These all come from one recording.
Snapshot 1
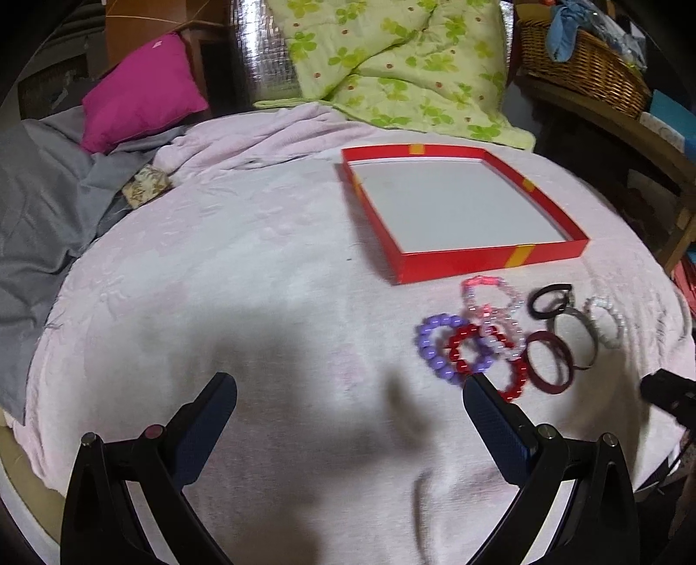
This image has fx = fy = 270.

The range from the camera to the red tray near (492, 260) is 0.214 m.
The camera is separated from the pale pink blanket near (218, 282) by 0.228 m.
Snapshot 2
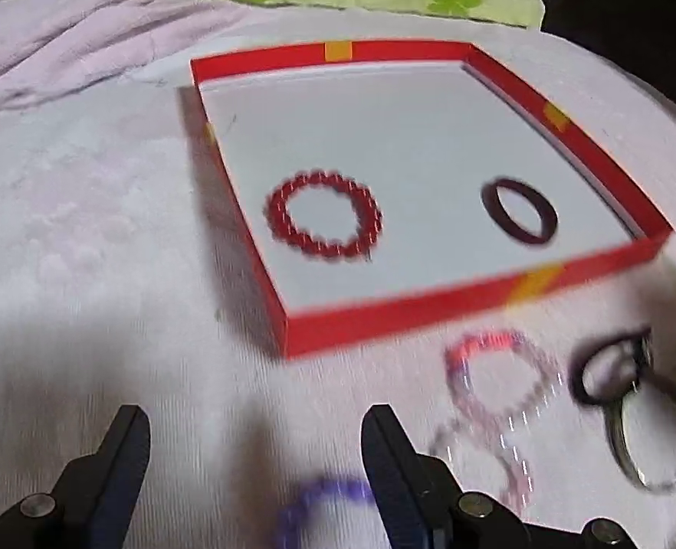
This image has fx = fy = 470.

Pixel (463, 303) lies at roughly 0.205 m from the camera.
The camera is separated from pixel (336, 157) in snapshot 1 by 0.454 m.
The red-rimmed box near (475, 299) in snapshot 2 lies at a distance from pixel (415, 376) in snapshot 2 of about 0.044 m.
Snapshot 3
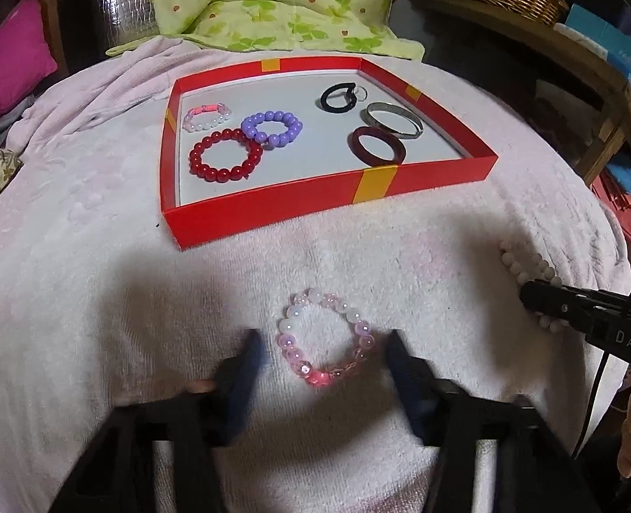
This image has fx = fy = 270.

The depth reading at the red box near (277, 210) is 0.152 m.
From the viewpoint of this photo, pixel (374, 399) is 0.110 m away.
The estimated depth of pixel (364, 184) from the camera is 0.159 m.
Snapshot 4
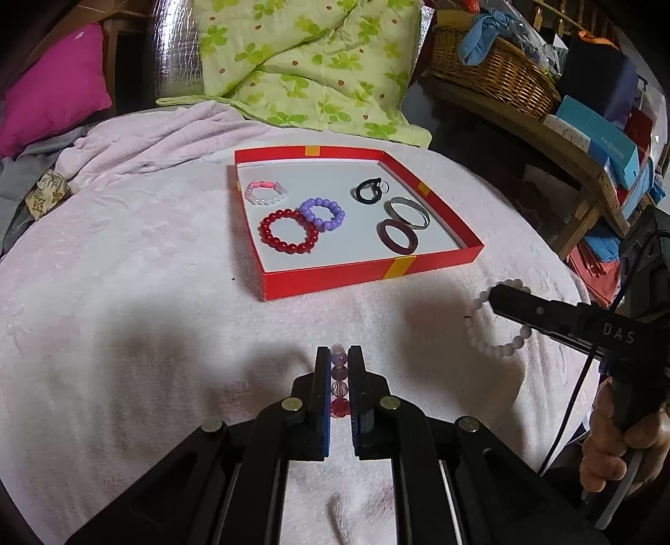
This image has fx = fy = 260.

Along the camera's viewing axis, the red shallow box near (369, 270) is 0.220 m out.
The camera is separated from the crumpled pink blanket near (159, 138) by 0.337 m.
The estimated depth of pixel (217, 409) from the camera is 0.141 m.
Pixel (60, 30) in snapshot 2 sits 0.370 m from the camera.
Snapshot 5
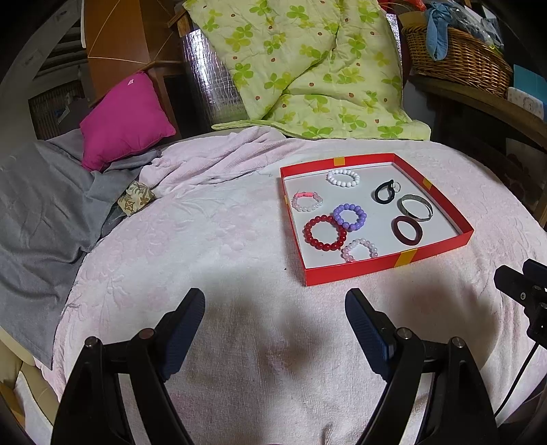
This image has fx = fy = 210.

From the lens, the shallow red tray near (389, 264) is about 0.216 m away.
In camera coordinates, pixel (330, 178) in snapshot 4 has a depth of 0.348 m.
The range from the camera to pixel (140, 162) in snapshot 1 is 0.406 m.
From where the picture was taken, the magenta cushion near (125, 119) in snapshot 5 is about 0.515 m away.
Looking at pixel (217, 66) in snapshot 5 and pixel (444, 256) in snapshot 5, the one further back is pixel (217, 66) in snapshot 5.
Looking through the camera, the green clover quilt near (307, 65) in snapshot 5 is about 0.636 m away.
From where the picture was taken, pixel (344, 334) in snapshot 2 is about 0.191 m away.
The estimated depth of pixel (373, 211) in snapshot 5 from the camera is 0.297 m.
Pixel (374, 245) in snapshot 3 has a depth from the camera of 0.157 m.
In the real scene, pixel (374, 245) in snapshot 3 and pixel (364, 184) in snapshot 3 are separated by 0.038 m, point to point.
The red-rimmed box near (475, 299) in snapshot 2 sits 0.206 m from the camera.
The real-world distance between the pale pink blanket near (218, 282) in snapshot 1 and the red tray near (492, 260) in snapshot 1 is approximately 0.252 m.
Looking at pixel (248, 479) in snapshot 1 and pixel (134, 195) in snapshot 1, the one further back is pixel (134, 195) in snapshot 1.
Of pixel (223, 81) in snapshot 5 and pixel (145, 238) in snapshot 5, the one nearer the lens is pixel (145, 238) in snapshot 5.
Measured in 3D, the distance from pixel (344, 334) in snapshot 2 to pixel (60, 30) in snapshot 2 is 0.429 m.
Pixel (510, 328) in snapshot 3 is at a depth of 0.130 m.
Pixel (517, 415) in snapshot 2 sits 0.189 m from the camera.
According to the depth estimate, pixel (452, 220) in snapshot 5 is 0.245 m from the camera.
